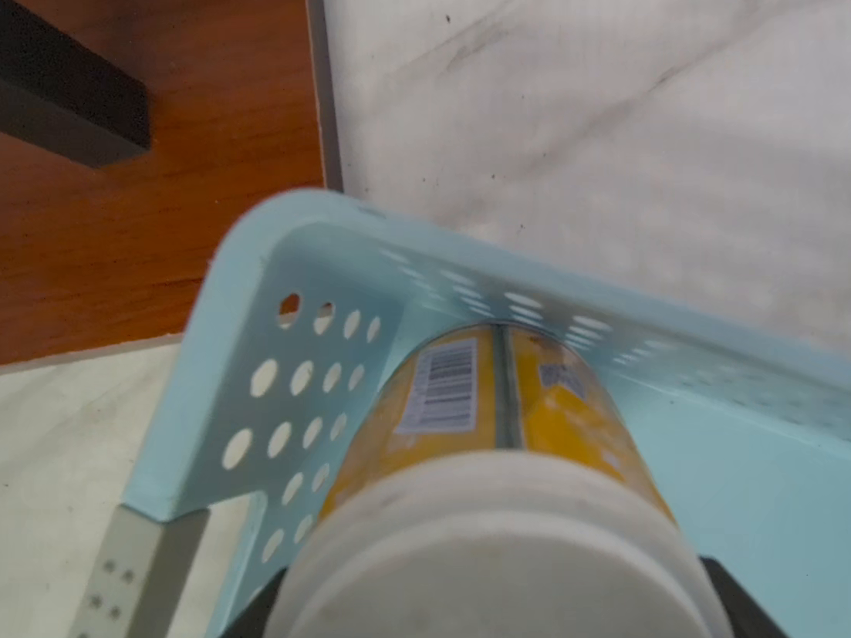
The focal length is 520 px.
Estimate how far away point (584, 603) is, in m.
0.066
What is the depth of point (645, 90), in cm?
18.4
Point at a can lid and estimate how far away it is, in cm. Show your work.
Pixel: (499, 622)
Edges: (274, 609), (721, 609)
Span in the image = 721 - 274 = 447 px
Actual span ≈ 5.9 cm
Depth = focal length * actual span / span in the image = 520 * 5.9 / 447 = 6.9 cm
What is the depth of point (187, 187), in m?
0.181
